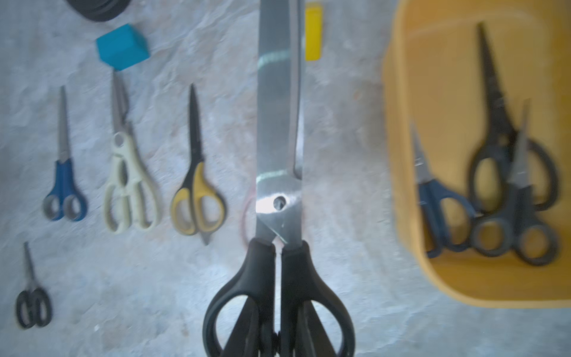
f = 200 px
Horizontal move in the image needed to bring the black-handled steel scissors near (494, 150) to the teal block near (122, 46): left.
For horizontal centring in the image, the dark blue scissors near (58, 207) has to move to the right.
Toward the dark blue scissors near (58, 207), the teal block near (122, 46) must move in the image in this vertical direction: down.
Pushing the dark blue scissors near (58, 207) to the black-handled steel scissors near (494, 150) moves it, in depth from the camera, closer
